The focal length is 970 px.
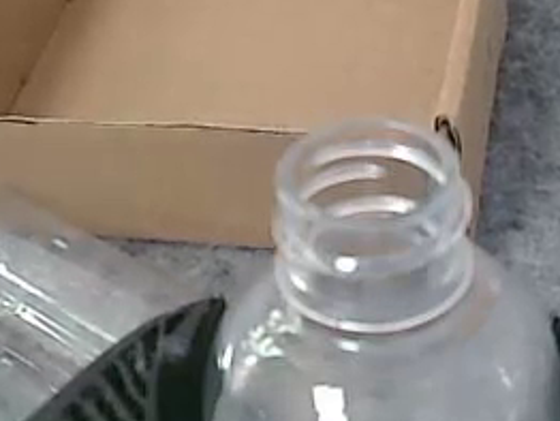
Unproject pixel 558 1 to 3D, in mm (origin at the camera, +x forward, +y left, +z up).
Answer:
(301, -89, 67)

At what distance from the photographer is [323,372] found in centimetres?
10.6

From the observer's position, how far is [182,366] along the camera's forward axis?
11.5cm

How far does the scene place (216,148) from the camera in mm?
236

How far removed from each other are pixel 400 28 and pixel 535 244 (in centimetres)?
9.4

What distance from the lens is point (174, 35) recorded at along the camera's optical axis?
0.334 meters

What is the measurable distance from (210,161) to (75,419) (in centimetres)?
14.1

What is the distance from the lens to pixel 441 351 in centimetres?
10.5

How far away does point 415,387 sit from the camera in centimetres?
10.5

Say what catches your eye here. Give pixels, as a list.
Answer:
- upright clear bottle (375, 357)
- cardboard box (152, 178)

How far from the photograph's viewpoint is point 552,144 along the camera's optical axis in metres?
0.271

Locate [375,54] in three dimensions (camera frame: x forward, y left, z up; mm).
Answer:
(307, -31, 50)

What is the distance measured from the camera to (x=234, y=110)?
0.306m
